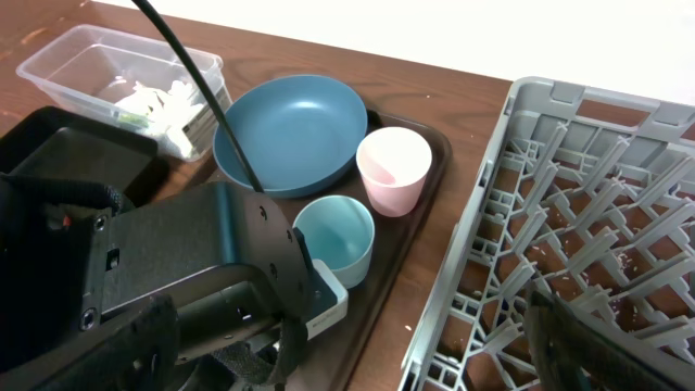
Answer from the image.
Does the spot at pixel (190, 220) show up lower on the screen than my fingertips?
No
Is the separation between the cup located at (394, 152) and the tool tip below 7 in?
No
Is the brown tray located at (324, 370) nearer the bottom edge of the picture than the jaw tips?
Yes
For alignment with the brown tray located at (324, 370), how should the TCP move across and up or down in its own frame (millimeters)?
Left 20 mm; down 219 mm
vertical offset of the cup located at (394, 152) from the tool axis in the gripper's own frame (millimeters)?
Down 48 mm
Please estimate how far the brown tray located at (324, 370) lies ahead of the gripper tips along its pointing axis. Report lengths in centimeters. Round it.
16 cm
